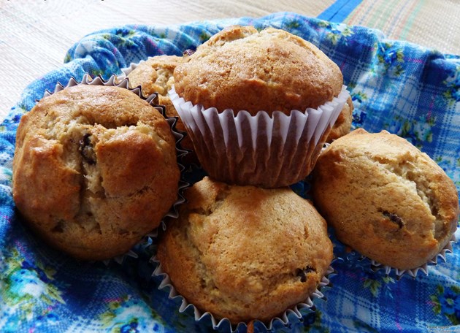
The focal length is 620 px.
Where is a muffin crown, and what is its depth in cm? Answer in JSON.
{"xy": [95, 169], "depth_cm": 24.5}
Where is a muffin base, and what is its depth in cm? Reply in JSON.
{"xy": [258, 141], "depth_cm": 25.9}
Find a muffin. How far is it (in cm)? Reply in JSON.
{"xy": [258, 105], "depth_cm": 24.4}
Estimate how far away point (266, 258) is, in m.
0.247
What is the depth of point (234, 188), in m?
0.271
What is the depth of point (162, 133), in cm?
26.0
